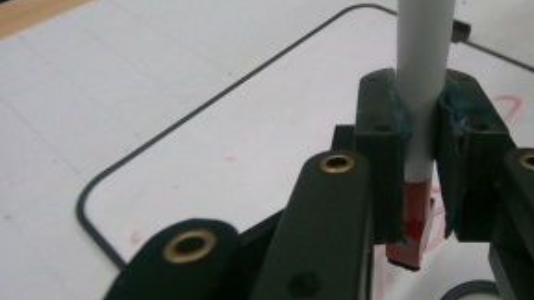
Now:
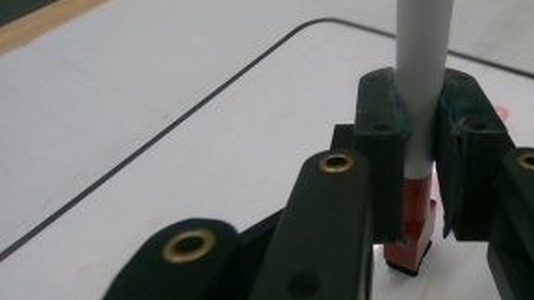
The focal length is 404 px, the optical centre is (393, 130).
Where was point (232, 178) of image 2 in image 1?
[291, 131]
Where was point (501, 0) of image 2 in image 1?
[524, 5]
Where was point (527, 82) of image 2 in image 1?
out of view
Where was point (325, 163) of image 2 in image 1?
on the gripper
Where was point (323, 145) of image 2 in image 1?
hidden
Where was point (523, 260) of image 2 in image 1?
on the gripper
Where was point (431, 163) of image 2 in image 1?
on the gripper
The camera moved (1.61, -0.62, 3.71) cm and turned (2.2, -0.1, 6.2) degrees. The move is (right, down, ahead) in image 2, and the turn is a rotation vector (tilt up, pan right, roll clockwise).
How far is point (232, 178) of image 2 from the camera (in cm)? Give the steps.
Match in image 1: (291, 131)
Lens distortion: small
Corrected for the turn = (291, 131) rotated by (-2.2, 0.1, -6.2) degrees = (293, 157)
Parallax in x = 293 - 232 = 61 px
Pixels from centre = 293 - 393 = -100 px
Depth = (focal length × move right - pixels from centre × move ahead) / parallax = (404 × 1.61 - (-100) × 3.71) / 61 = (650.44 - (-371)) / 61 = 1021.44 / 61 = 16.7 cm
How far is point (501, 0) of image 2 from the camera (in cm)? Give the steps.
Match in image 1: (524, 5)
Lens distortion: small
Corrected for the turn = (524, 5) rotated by (-2.2, 0.1, -6.2) degrees = (510, 8)
Parallax in x = 510 - 501 = 9 px, too small to triangulate
Depth by eye ≈ 24.8 cm
